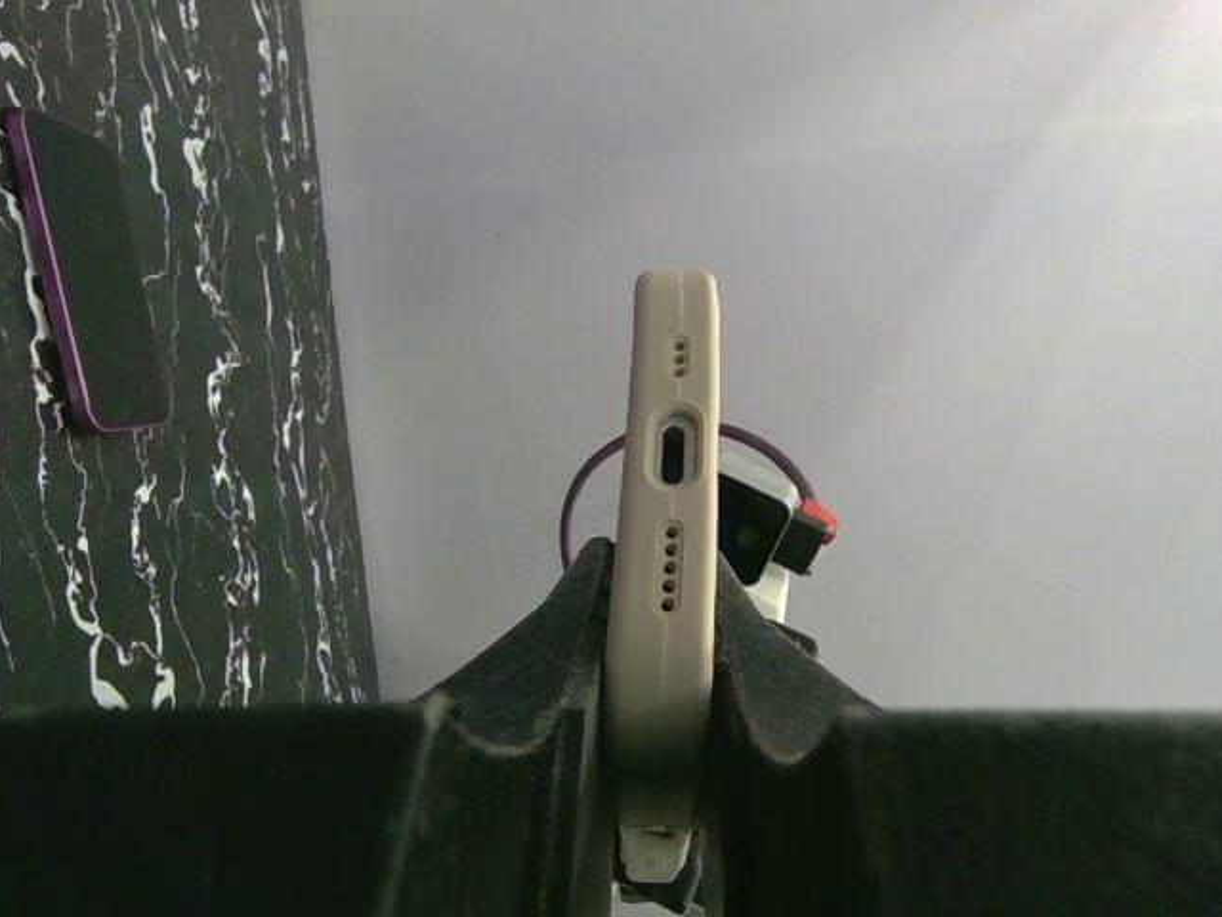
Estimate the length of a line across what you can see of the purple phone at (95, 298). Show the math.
Actual span ≈ 14.8 cm
Endpoints: (55, 118), (125, 431)
Span in the image = sqrt((125 - 55)^2 + (431 - 118)^2) = 321 px
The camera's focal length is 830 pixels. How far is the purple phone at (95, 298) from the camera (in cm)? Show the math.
Distance from the camera = focal length * actual span / span in the image = 830 * 14.8 / 321 = 38.3 cm
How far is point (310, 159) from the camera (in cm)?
73.7
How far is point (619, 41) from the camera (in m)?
0.817
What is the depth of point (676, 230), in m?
0.812
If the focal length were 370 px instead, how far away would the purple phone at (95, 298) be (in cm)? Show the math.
Distance from the camera = focal length * actual span / span in the image = 370 * 14.8 / 321 = 17.1 cm
